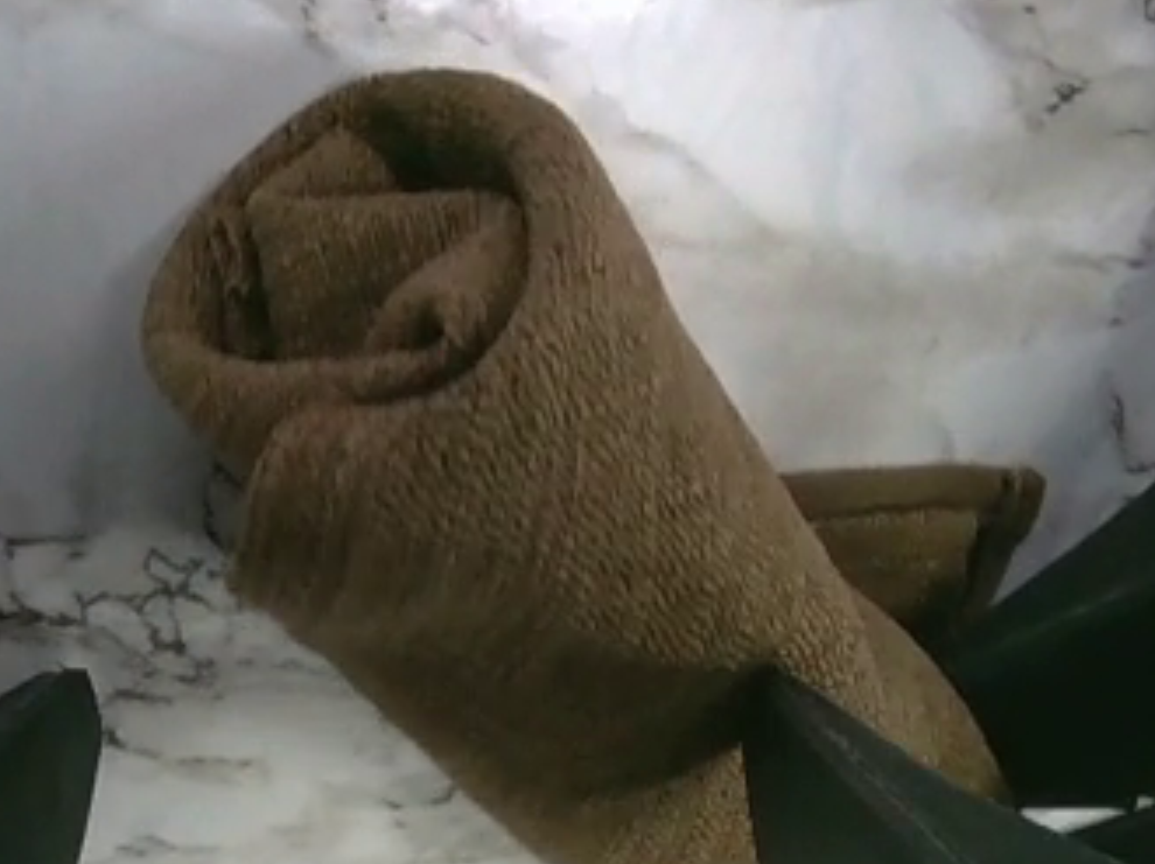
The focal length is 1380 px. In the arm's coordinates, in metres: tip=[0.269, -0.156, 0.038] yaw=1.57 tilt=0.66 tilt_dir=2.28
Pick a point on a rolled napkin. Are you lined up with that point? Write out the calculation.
Rolled napkin: pixel (537, 557)
Where the gripper would land if lowered straight down: (416, 707)
Offset right in the picture ≈ 0.005 m
Offset up in the picture ≈ 0.024 m
Picture right, in the arm's axes = (cos(yaw), sin(yaw)) = (cos(1.57), sin(1.57)) = (0.001, 1.000)
Picture up, in the arm's axes = (-sin(yaw), cos(yaw)) = (-1.000, 0.001)
Move = offset right * picture right + offset up * picture up = 0.005 * (0.001, 1.000) + 0.024 * (-1.000, 0.001) = (-0.024, 0.005) m
New position = tip + move = (0.269, -0.156) + (-0.024, 0.005) = (0.245, -0.151) m
Distance to move = sqrt((-0.024)^2 + 0.005^2) = 0.025 m
Lined up (within 0.02 m)? 0.025 >= 0.02, so no
